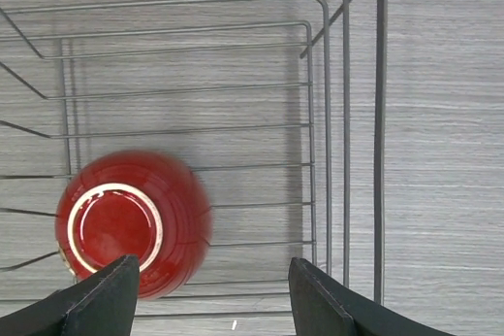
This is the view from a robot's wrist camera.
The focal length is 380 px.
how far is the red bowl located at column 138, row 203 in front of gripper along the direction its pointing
2.9 inches
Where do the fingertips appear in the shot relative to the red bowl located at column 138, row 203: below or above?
below
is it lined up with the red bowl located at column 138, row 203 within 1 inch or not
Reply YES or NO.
NO
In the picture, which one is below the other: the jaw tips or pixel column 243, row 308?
pixel column 243, row 308
